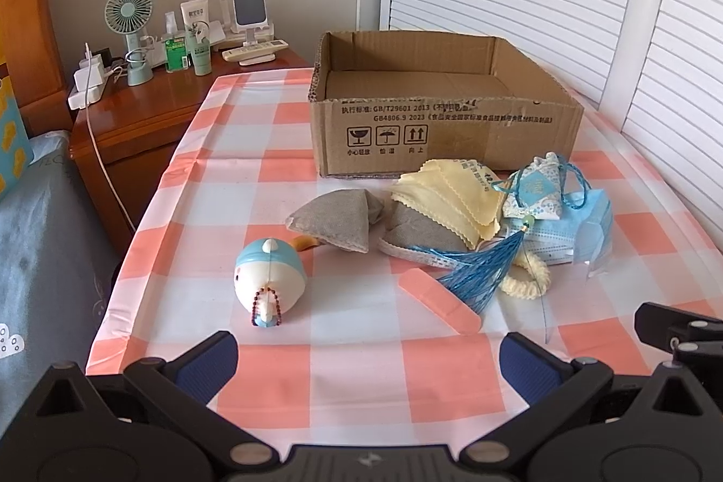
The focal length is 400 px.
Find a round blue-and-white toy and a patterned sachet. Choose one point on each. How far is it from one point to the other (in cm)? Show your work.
Round blue-and-white toy: at (269, 280), depth ≈ 22.5 cm
Patterned sachet: at (536, 194), depth ≈ 28.7 cm
Gap across the image ≈ 19.3 cm
Depth gap = 28.7 - 22.5 = 6.2 cm
Distance = sqrt(gap across the image^2 + depth gap^2) = sqrt(19.3^2 + 6.2^2) = 20.3 cm
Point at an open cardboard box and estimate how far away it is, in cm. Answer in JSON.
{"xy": [444, 137], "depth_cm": 33.5}
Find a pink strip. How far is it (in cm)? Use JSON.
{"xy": [439, 301], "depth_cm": 25.9}
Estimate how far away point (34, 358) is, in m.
0.306
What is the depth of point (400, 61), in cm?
51.4
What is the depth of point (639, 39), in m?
0.411
